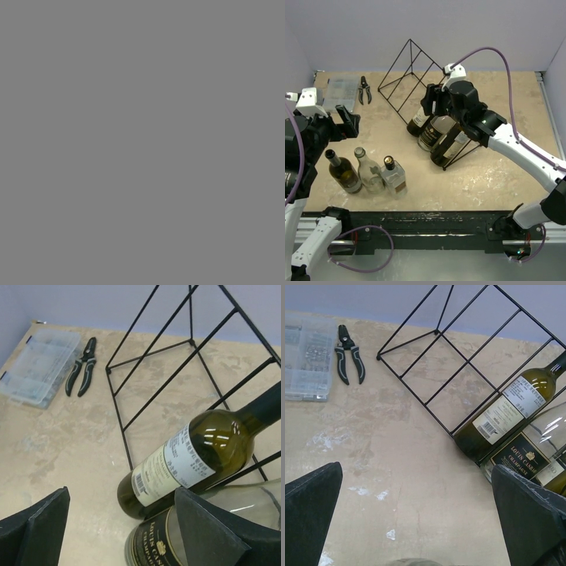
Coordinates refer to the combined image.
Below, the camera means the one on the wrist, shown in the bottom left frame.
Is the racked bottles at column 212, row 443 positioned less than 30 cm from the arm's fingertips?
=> yep
